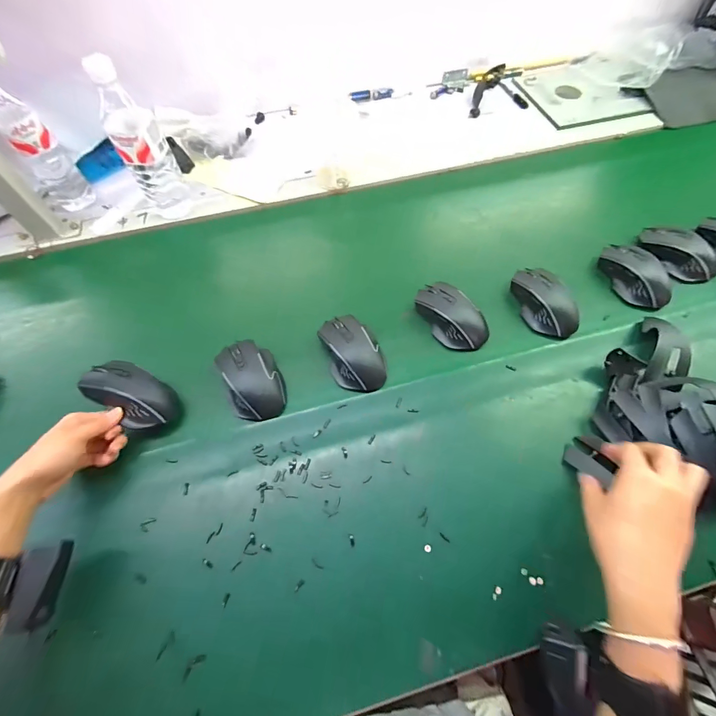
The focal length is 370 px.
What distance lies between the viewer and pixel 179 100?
75.0 centimetres

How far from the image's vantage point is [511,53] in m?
0.84

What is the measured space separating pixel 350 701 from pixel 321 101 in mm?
992

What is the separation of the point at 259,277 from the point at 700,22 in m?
1.14

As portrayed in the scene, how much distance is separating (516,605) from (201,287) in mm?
681

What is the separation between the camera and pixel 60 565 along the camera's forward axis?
0.35m

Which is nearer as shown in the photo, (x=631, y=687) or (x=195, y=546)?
(x=631, y=687)

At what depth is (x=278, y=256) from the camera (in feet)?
2.54

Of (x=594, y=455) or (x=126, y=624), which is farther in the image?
(x=594, y=455)

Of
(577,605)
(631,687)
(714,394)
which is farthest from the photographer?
(714,394)

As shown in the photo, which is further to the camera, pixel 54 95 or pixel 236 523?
pixel 54 95

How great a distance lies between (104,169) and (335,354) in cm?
67.2

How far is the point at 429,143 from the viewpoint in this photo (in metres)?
0.79

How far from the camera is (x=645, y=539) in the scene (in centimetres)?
30.1

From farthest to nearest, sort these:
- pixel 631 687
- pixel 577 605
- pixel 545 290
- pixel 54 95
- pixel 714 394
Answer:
pixel 54 95, pixel 545 290, pixel 714 394, pixel 577 605, pixel 631 687

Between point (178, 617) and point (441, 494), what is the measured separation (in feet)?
0.99

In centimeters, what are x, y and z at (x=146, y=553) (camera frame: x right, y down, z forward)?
(-22.6, 20.9, 40.1)

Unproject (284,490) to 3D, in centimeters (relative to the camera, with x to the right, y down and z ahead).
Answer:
(-8.4, 15.3, 43.3)

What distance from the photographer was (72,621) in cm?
38.0

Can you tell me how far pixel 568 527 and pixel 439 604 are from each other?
0.16 metres

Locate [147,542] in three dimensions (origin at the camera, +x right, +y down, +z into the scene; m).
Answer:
(-0.228, 0.200, 0.406)

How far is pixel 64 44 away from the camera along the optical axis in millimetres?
611

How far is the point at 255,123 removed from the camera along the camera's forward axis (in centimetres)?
78.2
